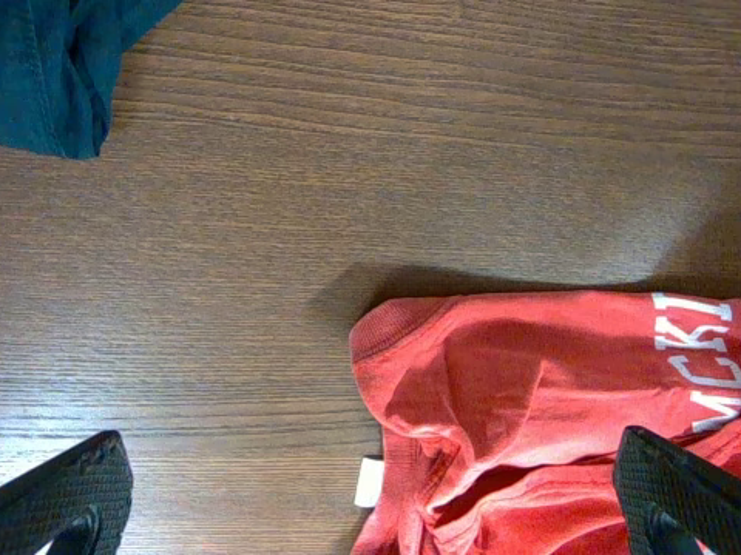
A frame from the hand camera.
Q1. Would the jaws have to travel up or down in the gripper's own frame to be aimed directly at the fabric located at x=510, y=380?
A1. down

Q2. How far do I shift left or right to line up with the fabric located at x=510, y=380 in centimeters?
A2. right: 6.4

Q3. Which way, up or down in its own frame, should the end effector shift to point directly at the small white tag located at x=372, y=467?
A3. down

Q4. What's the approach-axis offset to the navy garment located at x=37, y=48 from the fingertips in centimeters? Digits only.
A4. 11.6

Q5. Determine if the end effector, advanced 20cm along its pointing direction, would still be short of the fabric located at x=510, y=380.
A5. No.

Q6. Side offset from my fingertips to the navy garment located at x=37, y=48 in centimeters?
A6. left: 11.6

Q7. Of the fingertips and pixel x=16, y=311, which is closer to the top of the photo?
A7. Pixel x=16, y=311.

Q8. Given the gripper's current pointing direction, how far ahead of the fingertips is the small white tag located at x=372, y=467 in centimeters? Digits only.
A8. 13.8

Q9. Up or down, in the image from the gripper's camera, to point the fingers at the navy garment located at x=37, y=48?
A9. up

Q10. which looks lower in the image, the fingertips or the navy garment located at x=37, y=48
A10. The fingertips.

